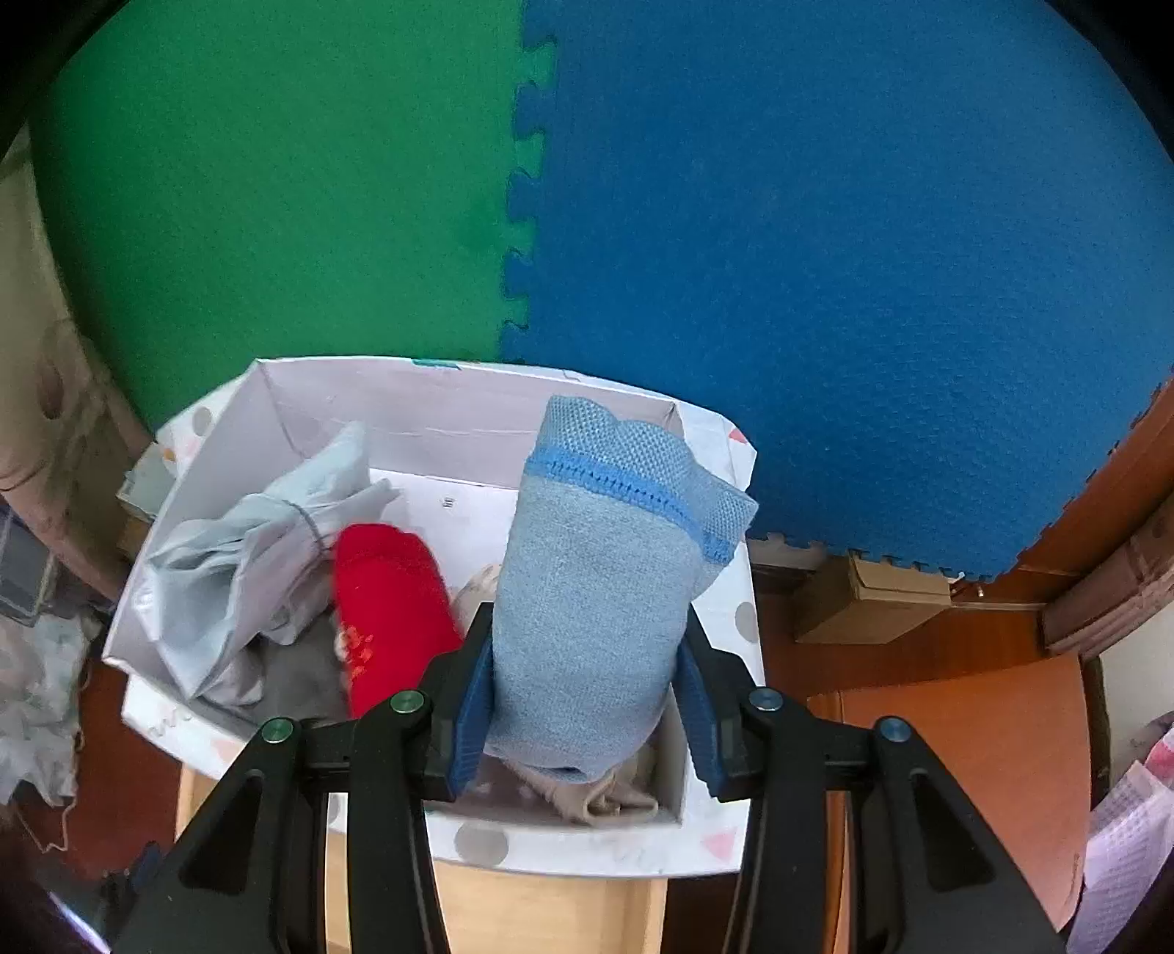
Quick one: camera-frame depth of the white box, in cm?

28.1

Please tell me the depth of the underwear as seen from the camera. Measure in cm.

9.1

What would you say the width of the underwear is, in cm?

4.4

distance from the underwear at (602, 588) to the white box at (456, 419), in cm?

22.0

